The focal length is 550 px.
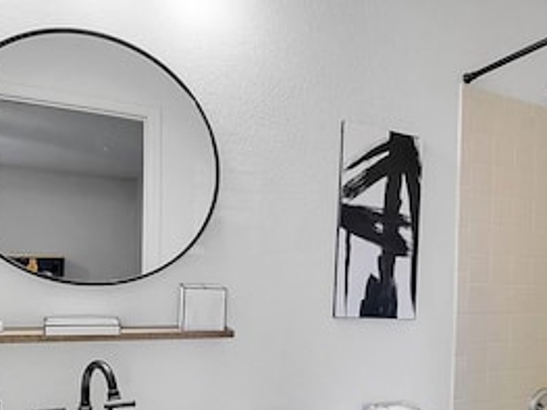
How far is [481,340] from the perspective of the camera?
1.98 metres

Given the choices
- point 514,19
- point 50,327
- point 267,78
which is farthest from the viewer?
point 514,19

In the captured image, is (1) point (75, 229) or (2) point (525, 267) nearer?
(1) point (75, 229)

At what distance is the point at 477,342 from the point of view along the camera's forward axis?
197 centimetres

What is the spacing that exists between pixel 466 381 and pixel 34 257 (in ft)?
4.89

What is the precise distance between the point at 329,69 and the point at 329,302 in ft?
2.50

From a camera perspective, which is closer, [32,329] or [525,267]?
[32,329]

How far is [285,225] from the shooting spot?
5.81ft

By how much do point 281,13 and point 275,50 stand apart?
4.8 inches

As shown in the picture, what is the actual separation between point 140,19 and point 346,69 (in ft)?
2.12

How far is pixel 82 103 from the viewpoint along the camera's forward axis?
162cm

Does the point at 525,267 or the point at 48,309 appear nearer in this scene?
the point at 48,309

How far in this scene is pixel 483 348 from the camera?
6.49 ft

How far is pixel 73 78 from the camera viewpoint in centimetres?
162

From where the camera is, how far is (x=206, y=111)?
5.65 feet

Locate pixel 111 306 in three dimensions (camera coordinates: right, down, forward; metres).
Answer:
(-0.43, 0.29, 1.55)

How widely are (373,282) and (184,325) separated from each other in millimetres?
658

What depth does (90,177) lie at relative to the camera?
62.9 inches

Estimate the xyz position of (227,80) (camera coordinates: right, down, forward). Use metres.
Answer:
(-0.12, -0.35, 1.75)

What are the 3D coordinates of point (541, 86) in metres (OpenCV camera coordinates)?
(1.11, -0.48, 2.25)

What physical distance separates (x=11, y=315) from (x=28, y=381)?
0.17m

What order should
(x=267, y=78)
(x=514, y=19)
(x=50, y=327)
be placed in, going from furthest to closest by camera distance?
(x=514, y=19), (x=267, y=78), (x=50, y=327)

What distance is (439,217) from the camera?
2.00 meters
